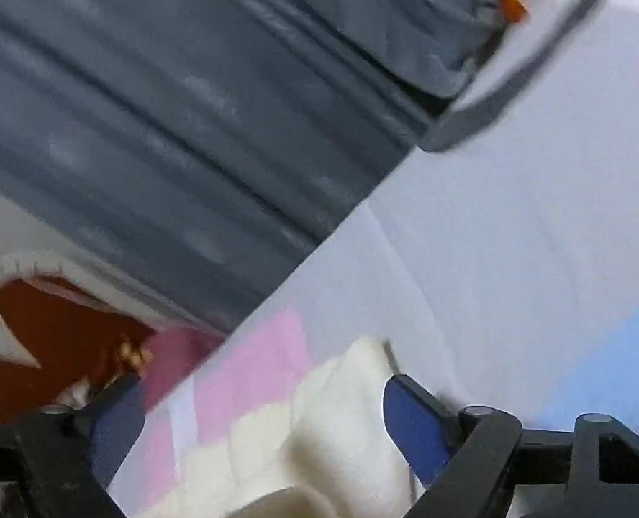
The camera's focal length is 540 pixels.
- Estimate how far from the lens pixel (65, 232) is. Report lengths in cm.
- Roughly 114.8 centimetres from the viewpoint.
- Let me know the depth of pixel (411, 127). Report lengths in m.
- About 1.099 metres.
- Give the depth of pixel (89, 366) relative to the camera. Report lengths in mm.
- Approximately 1352 millimetres.
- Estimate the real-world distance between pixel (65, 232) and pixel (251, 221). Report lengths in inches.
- Close to 17.4 inches.
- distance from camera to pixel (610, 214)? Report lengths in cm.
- About 15.5 centimetres from the camera.
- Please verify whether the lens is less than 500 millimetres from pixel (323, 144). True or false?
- false
